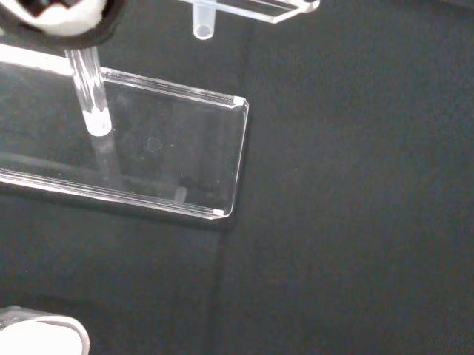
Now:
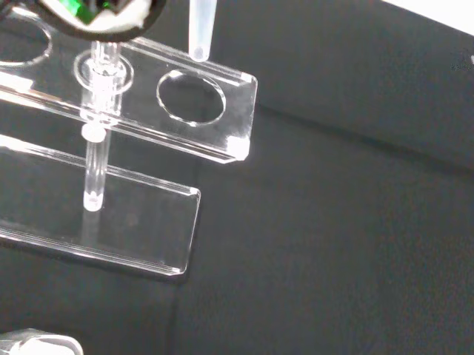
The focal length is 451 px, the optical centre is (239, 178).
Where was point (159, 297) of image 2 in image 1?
[197, 251]
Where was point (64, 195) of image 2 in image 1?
[60, 116]
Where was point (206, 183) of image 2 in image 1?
[256, 89]
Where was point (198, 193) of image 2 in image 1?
[245, 104]
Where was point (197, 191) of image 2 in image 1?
[243, 102]
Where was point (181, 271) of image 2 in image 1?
[225, 214]
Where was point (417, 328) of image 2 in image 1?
out of view
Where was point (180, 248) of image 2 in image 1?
[223, 181]
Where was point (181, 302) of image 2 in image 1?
[228, 257]
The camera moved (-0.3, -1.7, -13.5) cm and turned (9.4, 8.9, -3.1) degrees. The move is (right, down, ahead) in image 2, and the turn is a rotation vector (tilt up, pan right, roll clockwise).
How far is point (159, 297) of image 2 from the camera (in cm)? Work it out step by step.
In image 1: (197, 251)
Lens distortion: small
With the camera's turn undone = (197, 251) rotated by (-9.4, -8.9, 3.1) degrees = (115, 329)
Shift in x = 115 - 159 = -44 px
Pixels from centre = 115 - 239 = -124 px
Depth = (focal length · move right - pixels from centre · move ahead) / shift = (451 · (-0.3) - (-124) · (-13.5)) / (-44) = (-135.3 - 1674) / (-44) = -1809.3 / (-44) = 41.1 cm
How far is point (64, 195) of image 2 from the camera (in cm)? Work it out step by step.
In image 1: (60, 116)
Lens distortion: small
With the camera's turn undone = (60, 116) rotated by (-9.4, -8.9, 3.1) degrees = (-23, 176)
Shift in x = -23 - 64 = -87 px
Pixels from centre = -23 - 239 = -262 px
Depth = (focal length · move right - pixels from centre · move ahead) / shift = (451 · (-0.3) - (-262) · (-13.5)) / (-87) = (-135.3 - 3537) / (-87) = -3672.3 / (-87) = 42.2 cm
